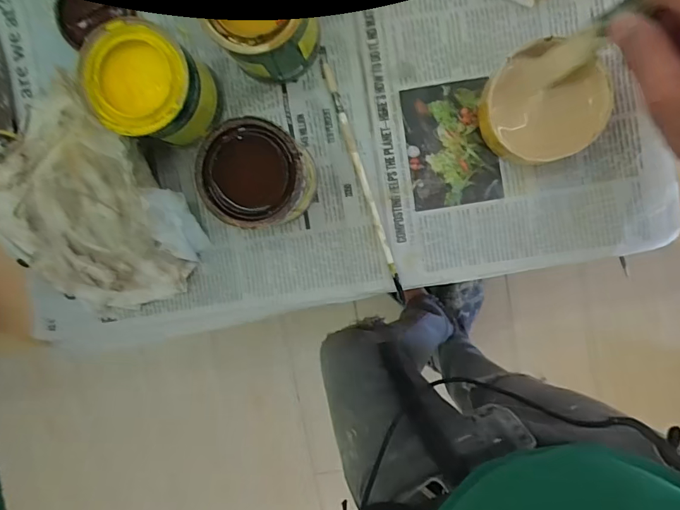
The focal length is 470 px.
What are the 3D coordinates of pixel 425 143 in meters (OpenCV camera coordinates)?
(0.068, -0.088, 0.369)

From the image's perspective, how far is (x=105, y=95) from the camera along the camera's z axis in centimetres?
30.9

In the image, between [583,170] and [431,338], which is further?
[431,338]

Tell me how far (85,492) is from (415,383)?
82.7 centimetres

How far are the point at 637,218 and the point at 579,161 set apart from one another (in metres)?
0.06

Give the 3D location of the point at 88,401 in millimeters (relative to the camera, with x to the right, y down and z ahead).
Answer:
(-545, 318, 1026)

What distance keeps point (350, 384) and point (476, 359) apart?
0.42 metres

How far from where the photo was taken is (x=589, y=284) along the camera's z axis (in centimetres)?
116.0

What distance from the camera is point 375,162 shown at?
1.223 feet

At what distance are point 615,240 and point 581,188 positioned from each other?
0.160ft

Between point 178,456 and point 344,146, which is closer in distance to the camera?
point 344,146

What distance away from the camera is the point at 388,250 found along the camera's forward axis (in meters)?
0.37

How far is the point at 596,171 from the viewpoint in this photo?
36.0 centimetres

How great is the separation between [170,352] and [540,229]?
0.94 m

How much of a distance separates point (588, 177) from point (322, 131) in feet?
0.70

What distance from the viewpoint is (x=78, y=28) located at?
14.47 inches

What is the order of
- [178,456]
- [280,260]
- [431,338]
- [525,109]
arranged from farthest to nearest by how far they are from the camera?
1. [178,456]
2. [431,338]
3. [280,260]
4. [525,109]

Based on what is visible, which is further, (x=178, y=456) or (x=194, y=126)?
(x=178, y=456)

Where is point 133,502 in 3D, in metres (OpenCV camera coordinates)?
(-0.471, 0.565, 1.073)

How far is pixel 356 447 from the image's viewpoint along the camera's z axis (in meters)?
0.57

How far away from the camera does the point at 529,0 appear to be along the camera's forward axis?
345 mm

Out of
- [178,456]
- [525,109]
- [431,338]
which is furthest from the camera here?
[178,456]

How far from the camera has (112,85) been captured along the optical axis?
0.31m
